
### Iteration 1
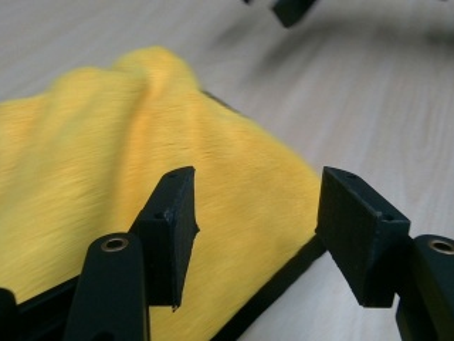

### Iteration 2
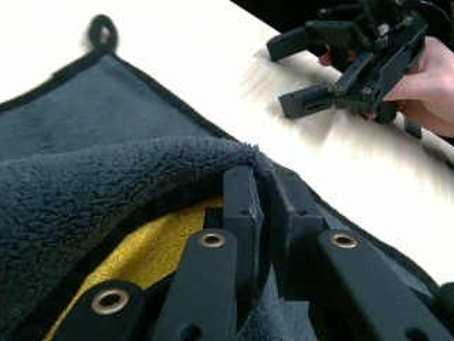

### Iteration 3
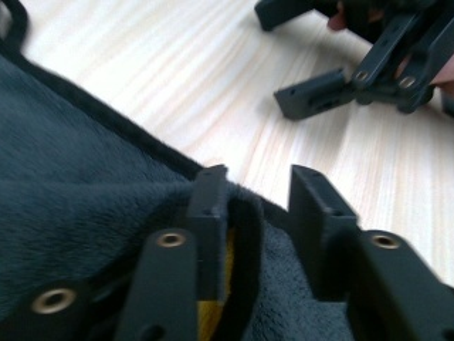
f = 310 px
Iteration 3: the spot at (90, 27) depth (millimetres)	187
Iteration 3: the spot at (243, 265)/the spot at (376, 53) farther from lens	spot at (376, 53)
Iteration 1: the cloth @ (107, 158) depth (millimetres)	204
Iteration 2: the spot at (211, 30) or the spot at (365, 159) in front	spot at (365, 159)
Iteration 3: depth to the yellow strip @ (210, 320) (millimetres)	97
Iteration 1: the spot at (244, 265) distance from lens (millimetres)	170
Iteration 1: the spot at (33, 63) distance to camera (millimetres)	280
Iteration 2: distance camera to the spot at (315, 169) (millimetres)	247
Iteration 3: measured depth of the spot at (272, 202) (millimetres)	148
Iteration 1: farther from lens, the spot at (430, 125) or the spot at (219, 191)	spot at (430, 125)
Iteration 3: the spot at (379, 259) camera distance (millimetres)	61
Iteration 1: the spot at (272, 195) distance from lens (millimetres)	198
